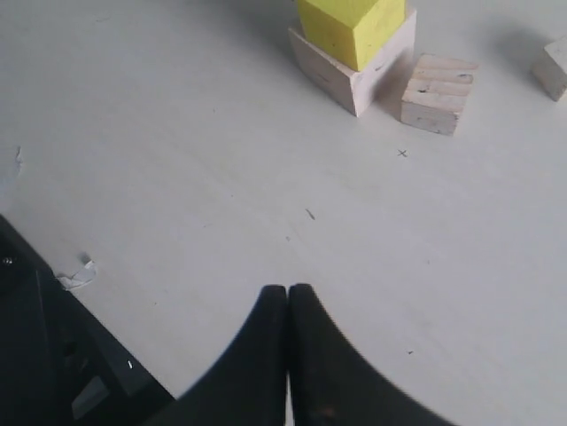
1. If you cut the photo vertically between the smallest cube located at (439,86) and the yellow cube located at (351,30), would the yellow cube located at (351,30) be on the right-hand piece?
no
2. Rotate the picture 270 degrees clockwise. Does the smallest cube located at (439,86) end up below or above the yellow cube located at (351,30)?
above
